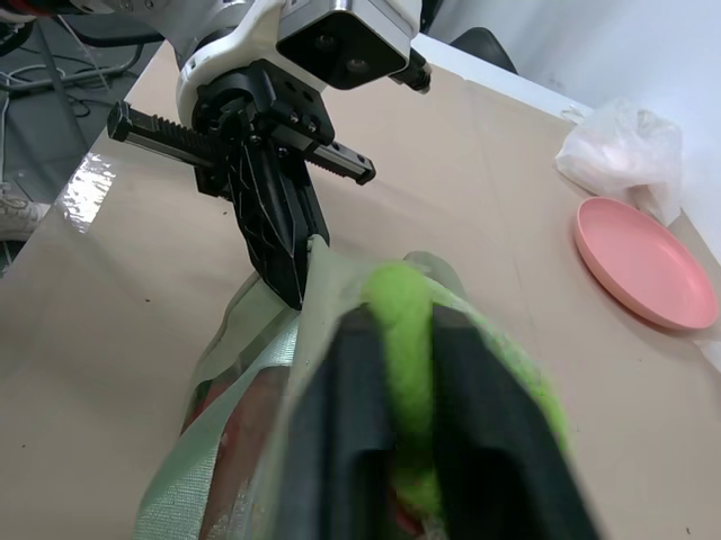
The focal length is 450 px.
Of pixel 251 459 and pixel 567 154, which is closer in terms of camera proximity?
pixel 251 459

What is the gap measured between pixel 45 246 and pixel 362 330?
0.921 feet

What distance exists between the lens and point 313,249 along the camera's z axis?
0.144 meters

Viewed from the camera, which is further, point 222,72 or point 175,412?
point 175,412

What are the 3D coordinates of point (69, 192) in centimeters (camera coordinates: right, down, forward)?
(-19.8, -5.3, 30.5)

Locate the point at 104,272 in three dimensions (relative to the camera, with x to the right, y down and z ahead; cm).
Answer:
(-15.8, 0.2, 27.9)

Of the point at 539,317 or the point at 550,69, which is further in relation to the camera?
the point at 550,69

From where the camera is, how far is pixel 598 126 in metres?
0.659

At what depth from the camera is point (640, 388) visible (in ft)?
1.290

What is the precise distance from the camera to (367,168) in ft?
0.755

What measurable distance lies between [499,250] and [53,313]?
0.378 m

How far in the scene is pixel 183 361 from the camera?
263 mm

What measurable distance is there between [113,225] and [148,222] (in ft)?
0.073

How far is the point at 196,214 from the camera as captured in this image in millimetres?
334

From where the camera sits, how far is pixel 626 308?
46.8 centimetres

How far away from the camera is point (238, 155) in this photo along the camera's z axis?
180 mm

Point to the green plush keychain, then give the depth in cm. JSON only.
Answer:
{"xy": [406, 339], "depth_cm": 7.5}

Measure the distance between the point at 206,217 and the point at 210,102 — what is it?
0.163m
